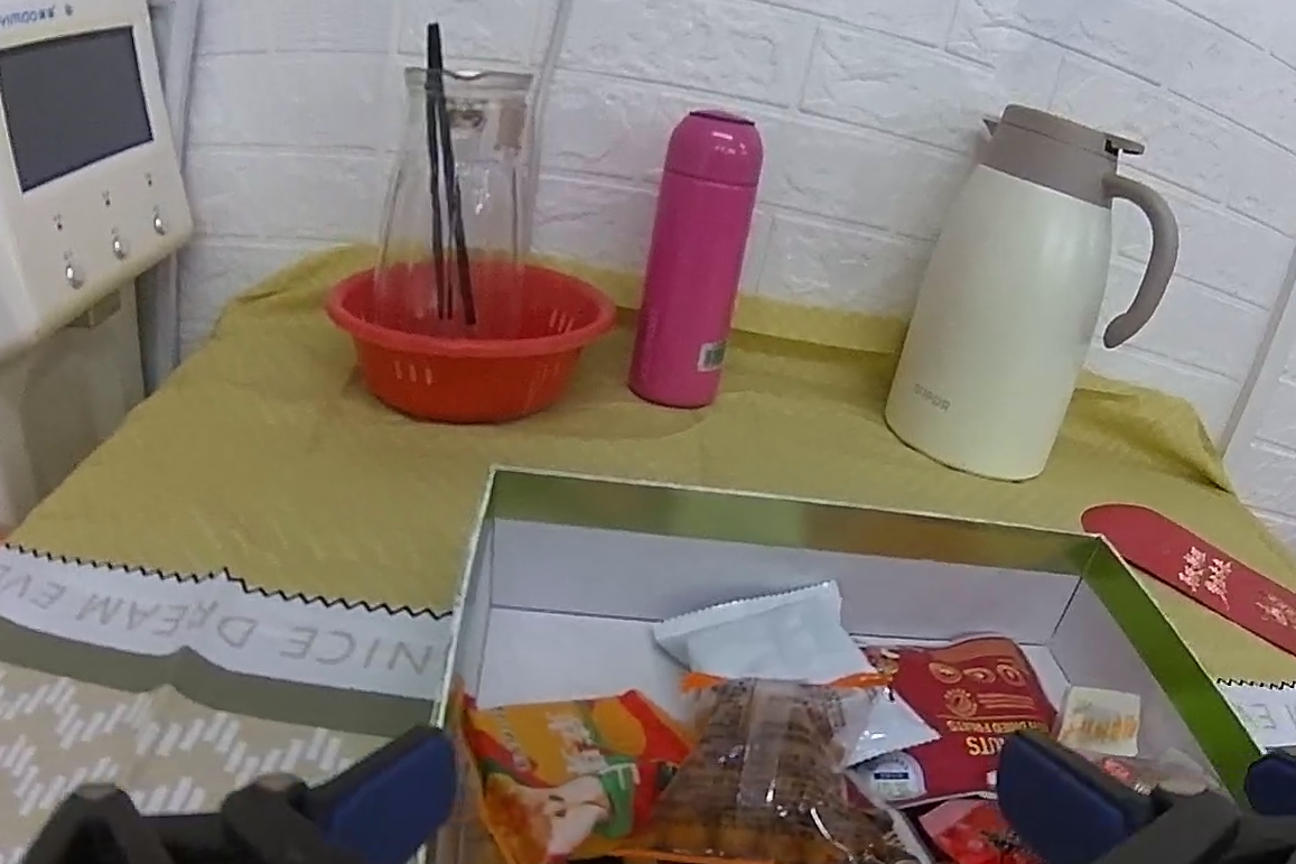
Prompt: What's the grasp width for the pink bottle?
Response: 0.061 m

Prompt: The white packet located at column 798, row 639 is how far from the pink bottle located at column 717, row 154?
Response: 0.326 m

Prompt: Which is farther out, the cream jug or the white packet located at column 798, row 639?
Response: The cream jug

